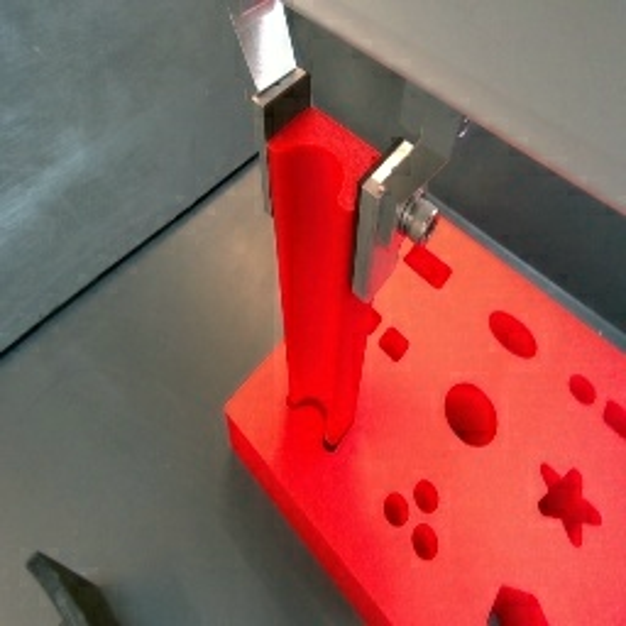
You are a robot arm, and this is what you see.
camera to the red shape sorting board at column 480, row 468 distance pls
roughly 9.2 in
